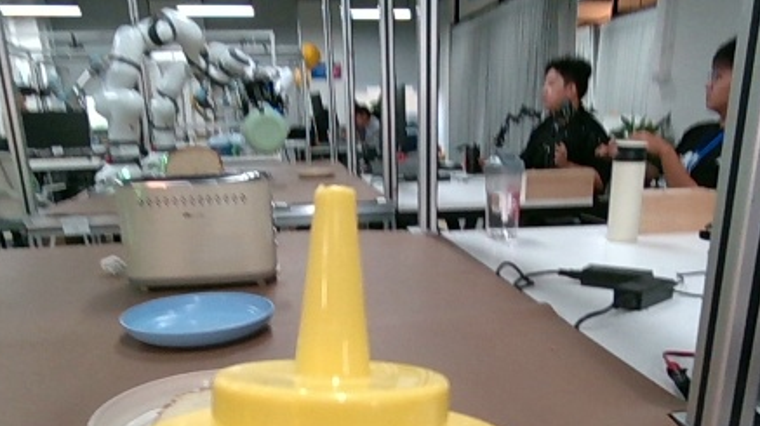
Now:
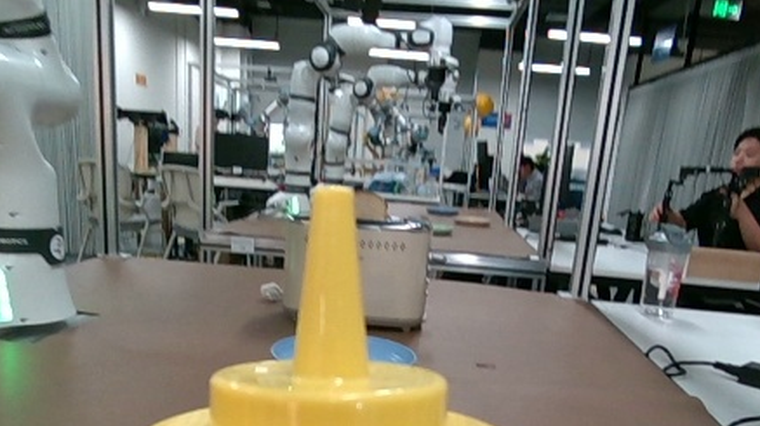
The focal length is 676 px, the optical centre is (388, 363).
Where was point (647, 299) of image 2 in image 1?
[492, 224]
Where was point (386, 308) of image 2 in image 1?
[237, 264]
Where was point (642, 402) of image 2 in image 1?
[497, 315]
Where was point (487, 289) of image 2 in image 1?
hidden
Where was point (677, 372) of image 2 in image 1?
[526, 284]
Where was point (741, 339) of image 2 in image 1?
[580, 248]
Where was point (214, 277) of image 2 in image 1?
[48, 260]
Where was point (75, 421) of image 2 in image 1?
out of view
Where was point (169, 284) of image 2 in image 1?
out of view
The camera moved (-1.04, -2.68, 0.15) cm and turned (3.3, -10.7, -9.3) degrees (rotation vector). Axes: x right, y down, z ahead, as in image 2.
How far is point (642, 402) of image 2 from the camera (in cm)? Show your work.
Same point in image 1: (497, 315)
Lens distortion: small
Without the rotation = (497, 315) rotated by (-3.3, 10.7, 9.3) degrees = (635, 382)
Shift in y = 382 - 402 = -20 px
Pixels from centre = 382 - 363 = 19 px
Depth = (focal length · move down - pixels from centre · move ahead) / shift = (676 · (-2.68) - 19 · 0.15) / (-20) = (-1811.68 - 2.85) / (-20) = -1814.53 / (-20) = 90.7 cm
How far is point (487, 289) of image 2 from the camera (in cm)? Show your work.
Same point in image 1: hidden, so can't triangulate
Estimated depth ≈ 163.5 cm
